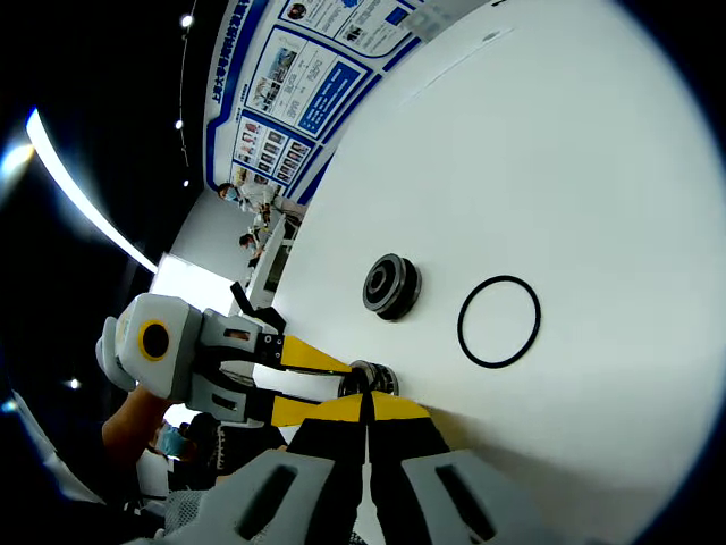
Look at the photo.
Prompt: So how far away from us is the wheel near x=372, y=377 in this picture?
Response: 0.128 m.

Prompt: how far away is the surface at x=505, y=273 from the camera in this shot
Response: 0.102 m.

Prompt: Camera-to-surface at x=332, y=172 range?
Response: 0.636 m.

